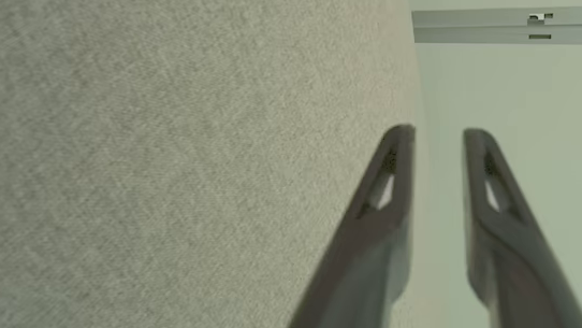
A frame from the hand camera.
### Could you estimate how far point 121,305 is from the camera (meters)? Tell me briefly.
Looking through the camera, point 121,305 is about 0.150 meters away.

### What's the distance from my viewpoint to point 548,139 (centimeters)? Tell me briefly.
In camera coordinates, point 548,139 has a depth of 83.9 centimeters.

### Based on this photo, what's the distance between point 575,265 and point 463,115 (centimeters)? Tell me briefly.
The estimated distance from point 463,115 to point 575,265 is 43.9 centimeters.

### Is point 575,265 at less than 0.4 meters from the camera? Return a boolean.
False

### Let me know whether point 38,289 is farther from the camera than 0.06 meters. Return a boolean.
True

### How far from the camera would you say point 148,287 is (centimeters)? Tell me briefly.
Point 148,287 appears at a camera distance of 15.7 centimeters.

